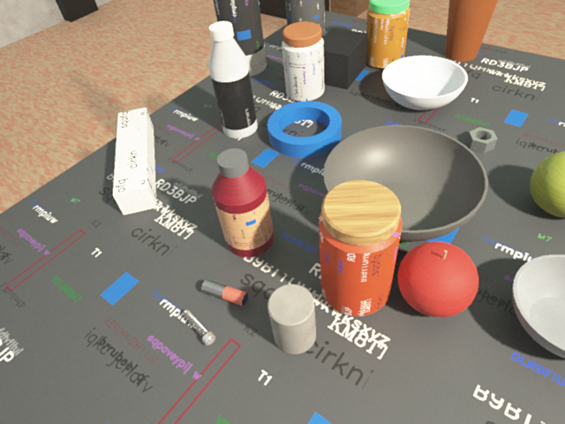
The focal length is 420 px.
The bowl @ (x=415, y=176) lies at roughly 544mm from the camera.
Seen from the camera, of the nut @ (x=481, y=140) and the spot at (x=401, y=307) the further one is the nut @ (x=481, y=140).
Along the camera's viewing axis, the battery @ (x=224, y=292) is 441mm out.
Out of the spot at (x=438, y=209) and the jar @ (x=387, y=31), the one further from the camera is the jar @ (x=387, y=31).
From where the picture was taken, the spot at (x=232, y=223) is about 444mm away.
